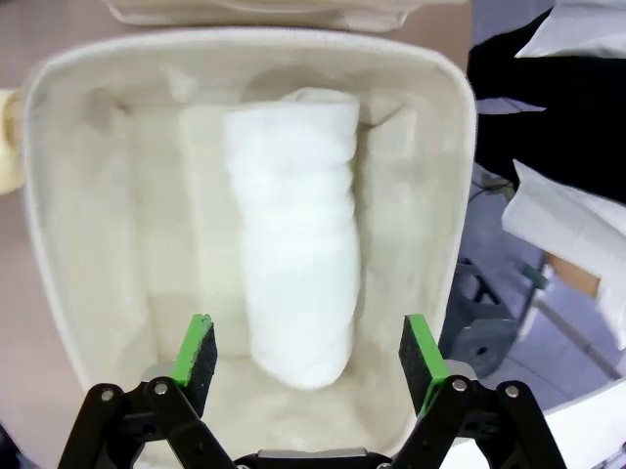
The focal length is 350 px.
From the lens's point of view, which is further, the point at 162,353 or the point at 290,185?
the point at 162,353

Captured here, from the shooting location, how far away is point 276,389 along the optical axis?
290 mm

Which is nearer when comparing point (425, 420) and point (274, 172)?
point (425, 420)

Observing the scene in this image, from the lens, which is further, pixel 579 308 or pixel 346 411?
pixel 579 308

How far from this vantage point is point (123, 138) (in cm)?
22.5

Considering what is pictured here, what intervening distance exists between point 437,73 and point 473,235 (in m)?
1.26

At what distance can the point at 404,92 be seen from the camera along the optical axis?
0.20 metres

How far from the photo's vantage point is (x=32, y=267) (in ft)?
0.85

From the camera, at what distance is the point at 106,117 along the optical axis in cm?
20.1

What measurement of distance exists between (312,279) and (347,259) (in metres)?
0.03

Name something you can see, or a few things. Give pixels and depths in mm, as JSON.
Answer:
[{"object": "white towel", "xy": [293, 264], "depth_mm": 211}, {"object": "basket", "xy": [44, 196], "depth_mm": 143}]

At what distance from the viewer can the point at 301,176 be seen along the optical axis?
0.617ft

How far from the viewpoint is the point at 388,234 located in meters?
0.26

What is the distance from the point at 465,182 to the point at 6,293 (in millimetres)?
411

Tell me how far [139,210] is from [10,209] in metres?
0.14

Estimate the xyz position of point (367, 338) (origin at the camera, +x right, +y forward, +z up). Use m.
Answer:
(0.047, 0.304, -0.085)

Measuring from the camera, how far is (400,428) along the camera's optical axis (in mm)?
230

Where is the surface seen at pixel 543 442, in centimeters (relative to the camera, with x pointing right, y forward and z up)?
(5.8, 6.7, -5.1)
